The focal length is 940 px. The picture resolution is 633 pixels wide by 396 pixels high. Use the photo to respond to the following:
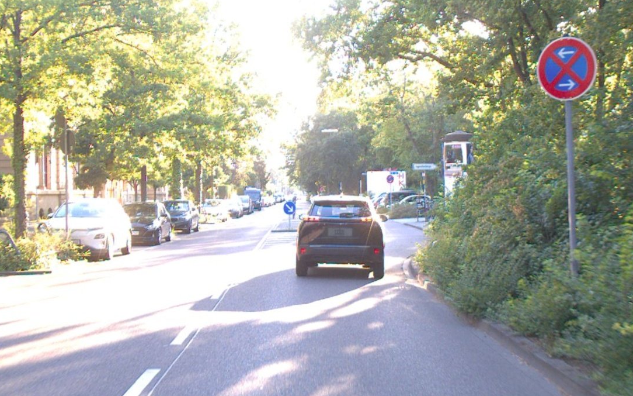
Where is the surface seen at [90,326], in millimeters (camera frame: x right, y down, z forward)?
(-2762, 1490, 11537)

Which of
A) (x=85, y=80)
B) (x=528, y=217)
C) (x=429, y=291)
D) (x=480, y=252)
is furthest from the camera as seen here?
(x=85, y=80)

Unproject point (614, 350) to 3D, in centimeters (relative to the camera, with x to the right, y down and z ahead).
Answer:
(224, 109, 712)

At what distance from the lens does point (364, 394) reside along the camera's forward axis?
7363mm

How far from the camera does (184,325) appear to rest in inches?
448

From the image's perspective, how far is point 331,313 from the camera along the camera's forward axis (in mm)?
12609

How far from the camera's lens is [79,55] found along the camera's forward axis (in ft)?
63.5

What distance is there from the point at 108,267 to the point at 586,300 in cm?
1614

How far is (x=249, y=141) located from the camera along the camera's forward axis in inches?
2248

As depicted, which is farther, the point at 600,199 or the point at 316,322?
the point at 316,322

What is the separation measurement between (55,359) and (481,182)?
351 inches

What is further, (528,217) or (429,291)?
(429,291)

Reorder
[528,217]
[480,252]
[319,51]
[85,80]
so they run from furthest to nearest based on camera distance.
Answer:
1. [319,51]
2. [85,80]
3. [528,217]
4. [480,252]

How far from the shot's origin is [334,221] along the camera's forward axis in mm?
17800

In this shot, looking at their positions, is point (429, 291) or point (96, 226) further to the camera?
point (96, 226)

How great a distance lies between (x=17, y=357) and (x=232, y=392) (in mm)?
2836

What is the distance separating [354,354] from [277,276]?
8.79 meters

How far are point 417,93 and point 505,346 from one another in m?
67.7

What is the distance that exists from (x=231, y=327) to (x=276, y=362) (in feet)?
8.03

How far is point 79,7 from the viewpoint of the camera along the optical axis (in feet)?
70.8

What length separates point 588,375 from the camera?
288 inches

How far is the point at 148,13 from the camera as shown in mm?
19416

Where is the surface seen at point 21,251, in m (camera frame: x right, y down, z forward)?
(-6.41, 1.10, 20.57)
